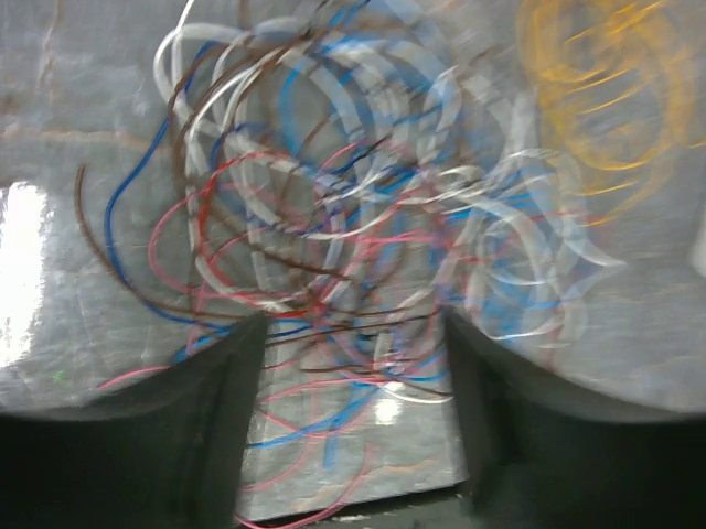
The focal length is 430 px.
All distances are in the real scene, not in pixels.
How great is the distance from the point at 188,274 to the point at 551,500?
170 mm

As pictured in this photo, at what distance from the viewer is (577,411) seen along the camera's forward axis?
2.47 inches

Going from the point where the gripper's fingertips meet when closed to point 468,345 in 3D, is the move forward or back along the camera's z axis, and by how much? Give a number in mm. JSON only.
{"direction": "back", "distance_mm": 35}

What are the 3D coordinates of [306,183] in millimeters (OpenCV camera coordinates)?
(-27, -41, 216)

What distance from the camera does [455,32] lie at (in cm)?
25.3

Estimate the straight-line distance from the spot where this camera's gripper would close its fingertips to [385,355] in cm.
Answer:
10.7

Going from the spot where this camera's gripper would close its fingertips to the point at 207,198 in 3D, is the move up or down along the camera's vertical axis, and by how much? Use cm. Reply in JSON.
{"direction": "up", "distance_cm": 4.9}

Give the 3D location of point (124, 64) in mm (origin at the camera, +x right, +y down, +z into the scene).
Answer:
(-97, -83, 176)

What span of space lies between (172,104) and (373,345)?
0.515ft

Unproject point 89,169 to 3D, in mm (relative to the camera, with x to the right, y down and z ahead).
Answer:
(-110, -40, 174)

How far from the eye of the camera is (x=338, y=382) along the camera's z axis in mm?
238

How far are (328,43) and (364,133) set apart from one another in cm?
4.7

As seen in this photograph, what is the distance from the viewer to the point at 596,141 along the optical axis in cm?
32.3

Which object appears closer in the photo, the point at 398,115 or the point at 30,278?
the point at 30,278

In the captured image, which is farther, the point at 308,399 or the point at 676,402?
the point at 676,402

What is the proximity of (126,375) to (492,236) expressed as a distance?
0.219 metres

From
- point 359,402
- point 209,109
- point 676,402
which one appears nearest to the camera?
point 209,109

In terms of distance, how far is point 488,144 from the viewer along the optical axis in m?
0.270

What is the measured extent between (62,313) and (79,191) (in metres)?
0.050

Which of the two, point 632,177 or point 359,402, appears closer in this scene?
point 359,402

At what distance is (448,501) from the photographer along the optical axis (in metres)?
0.288

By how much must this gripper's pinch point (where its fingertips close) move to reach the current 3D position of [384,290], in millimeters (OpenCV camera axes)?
(16, -5, 96)

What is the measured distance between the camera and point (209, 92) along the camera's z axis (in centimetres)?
19.0

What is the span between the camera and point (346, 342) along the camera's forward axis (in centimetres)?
23.7

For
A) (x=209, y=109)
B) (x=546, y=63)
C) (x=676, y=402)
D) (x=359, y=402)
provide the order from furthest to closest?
(x=676, y=402), (x=546, y=63), (x=359, y=402), (x=209, y=109)

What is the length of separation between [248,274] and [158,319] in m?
0.044

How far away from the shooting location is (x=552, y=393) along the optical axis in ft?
0.249
